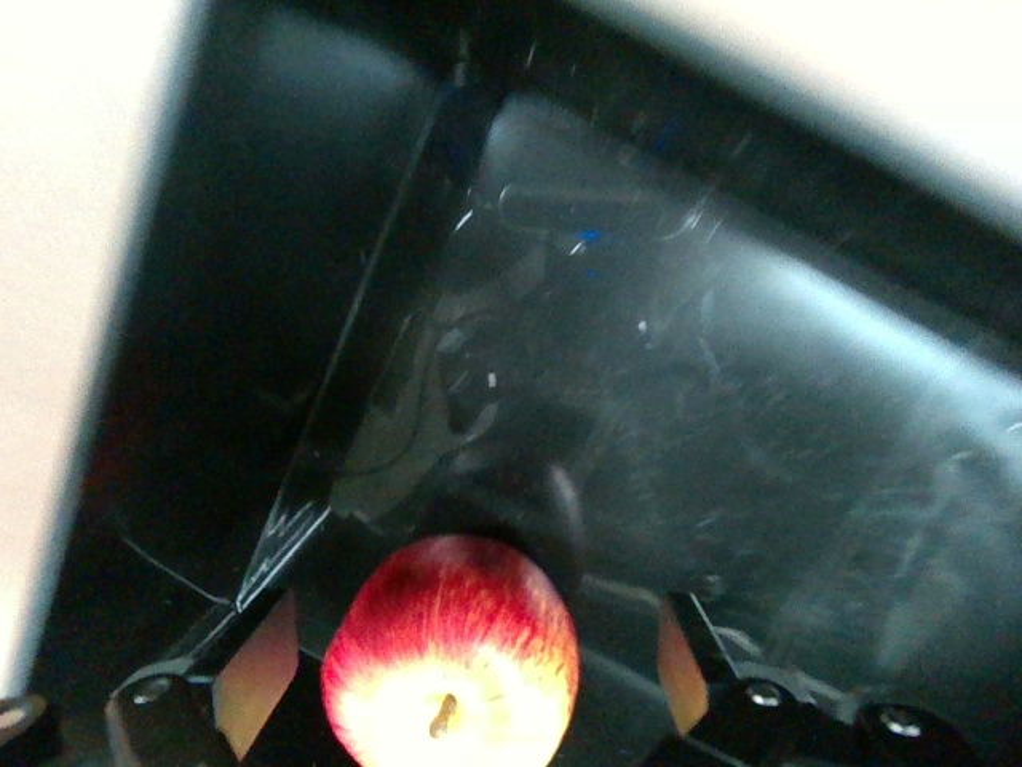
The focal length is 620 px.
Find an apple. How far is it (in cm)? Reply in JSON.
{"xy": [452, 655], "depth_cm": 15.8}
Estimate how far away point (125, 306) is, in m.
0.121
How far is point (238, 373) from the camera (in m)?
0.164
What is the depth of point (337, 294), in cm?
18.7
